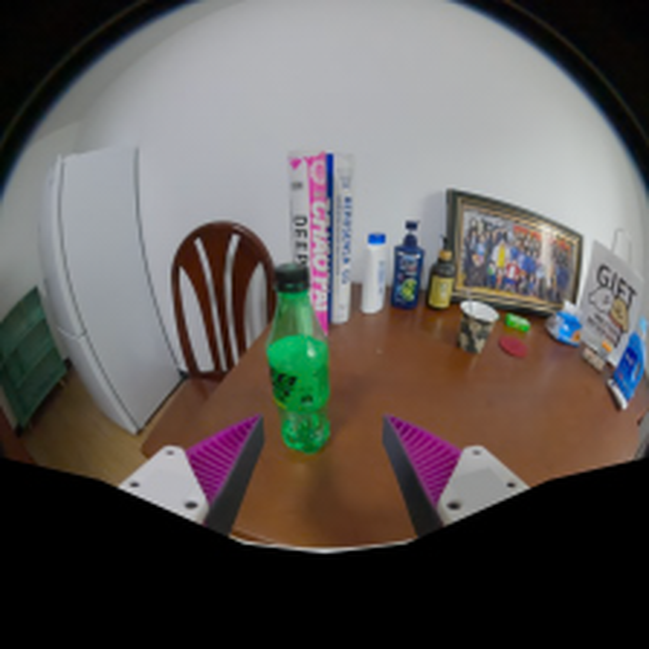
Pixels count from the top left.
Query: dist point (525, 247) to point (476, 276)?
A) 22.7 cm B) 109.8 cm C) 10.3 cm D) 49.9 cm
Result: A
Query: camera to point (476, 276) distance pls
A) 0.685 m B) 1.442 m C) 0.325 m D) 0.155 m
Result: A
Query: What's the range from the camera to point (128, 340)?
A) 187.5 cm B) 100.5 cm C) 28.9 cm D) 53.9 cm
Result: B
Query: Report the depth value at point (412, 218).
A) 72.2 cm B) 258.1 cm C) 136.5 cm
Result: A
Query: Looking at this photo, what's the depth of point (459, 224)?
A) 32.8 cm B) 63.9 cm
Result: B
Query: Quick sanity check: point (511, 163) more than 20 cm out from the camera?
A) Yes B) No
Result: A
